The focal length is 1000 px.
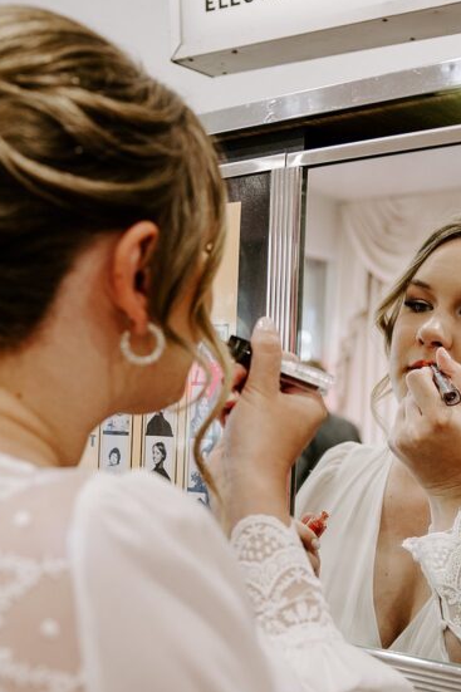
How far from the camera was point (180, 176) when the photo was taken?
0.82 metres

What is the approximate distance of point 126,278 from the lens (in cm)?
78

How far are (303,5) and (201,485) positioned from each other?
30.7 inches

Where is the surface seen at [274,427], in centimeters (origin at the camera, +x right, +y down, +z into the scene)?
(5, 9, 105)

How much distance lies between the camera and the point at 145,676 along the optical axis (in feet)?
2.10

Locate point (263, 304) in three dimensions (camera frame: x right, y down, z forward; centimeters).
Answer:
(5, -6, 151)

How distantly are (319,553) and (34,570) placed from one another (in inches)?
33.7

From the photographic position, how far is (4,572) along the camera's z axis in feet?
2.14

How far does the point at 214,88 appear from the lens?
2.73 metres

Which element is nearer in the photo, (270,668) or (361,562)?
(270,668)

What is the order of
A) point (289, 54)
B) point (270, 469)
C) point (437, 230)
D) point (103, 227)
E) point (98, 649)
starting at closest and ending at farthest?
point (98, 649) → point (103, 227) → point (270, 469) → point (437, 230) → point (289, 54)

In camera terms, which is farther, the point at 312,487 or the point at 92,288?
the point at 312,487

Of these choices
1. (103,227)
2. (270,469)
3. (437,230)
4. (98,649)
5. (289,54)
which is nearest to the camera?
(98,649)

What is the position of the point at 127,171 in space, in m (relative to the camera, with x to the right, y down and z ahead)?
(-0.08, -0.13, 0.79)

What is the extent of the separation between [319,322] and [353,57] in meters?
1.21

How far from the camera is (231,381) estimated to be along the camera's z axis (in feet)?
3.50

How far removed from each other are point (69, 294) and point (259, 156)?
821mm

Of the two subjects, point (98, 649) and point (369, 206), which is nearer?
point (98, 649)

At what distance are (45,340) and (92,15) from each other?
8.02ft

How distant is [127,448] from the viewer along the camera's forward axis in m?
1.66

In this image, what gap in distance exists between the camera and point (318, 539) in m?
1.44

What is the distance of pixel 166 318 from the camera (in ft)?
2.74

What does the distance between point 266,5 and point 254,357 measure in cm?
82
